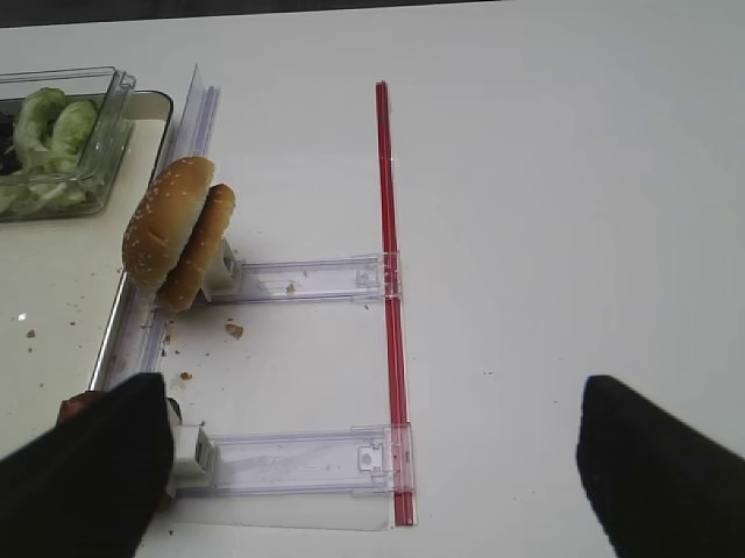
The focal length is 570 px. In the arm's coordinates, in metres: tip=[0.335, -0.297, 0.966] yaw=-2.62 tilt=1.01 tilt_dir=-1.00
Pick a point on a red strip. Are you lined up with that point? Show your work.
Red strip: pixel (391, 301)
Going straight down, the gripper lands: below the image
Gap right in the image ≈ 0.000 m
Gap up in the image ≈ 0.158 m
Image right, in the arm's axes = (cos(yaw), sin(yaw)) = (cos(-2.62), sin(-2.62)) = (-0.867, -0.498)
Image up, in the arm's axes = (-sin(yaw), cos(yaw)) = (0.498, -0.867)
Move = gap right × image right + gap up × image up = 0.000 × (-0.867, -0.498) + 0.158 × (0.498, -0.867) = (0.079, -0.137) m
New position = tip + move = (0.335, -0.297) + (0.079, -0.137) = (0.414, -0.434) m
Length of the move = √(0.079² + (-0.137)²) = 0.158 m
Lined up (within 0.02 m)? 0.158 ≥ 0.02, so no
